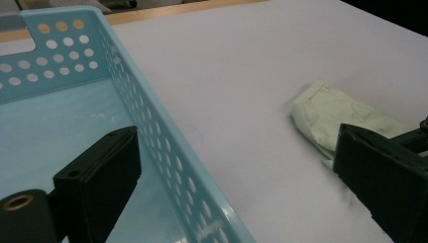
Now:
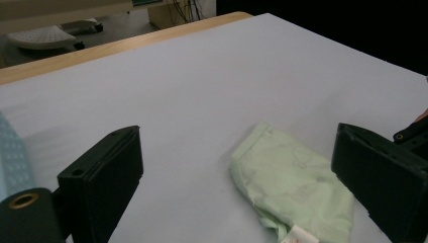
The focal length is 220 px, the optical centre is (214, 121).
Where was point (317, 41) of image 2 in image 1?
[369, 17]
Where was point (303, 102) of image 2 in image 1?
[358, 68]
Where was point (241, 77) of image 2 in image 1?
[296, 41]
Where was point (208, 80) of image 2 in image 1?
[264, 41]
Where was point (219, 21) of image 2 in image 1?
out of view
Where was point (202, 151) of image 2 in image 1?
[265, 96]
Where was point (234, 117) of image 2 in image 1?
[292, 73]
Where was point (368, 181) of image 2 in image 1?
on the gripper
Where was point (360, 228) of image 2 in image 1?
out of view
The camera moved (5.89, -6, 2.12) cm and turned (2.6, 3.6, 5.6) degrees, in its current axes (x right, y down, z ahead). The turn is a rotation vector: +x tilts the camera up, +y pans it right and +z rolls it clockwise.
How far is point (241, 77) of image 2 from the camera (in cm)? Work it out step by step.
Match in image 1: (296, 41)
Lens distortion: small
Without the rotation = (296, 41) rotated by (-2.6, -3.6, -5.6) degrees = (272, 47)
Disparity in x = 272 − 241 = 31 px
Pixels from centre = 272 − 214 = 58 px
Depth = (focal length × move right − pixels from centre × move ahead) ÷ disparity = (220 × 5.89 − 58 × 2.12) ÷ 31 = (1295.8 − 122.96) ÷ 31 = 1172.84 ÷ 31 = 37.8 cm
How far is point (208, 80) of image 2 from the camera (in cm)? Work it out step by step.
Match in image 1: (264, 41)
Lens distortion: small
Without the rotation = (264, 41) rotated by (-2.6, -3.6, -5.6) degrees = (242, 49)
Disparity in x = 242 − 208 = 34 px
Pixels from centre = 242 − 214 = 28 px
Depth = (focal length × move right − pixels from centre × move ahead) ÷ disparity = (220 × 5.89 − 28 × 2.12) ÷ 34 = (1295.8 − 59.36) ÷ 34 = 1236.44 ÷ 34 = 36.4 cm
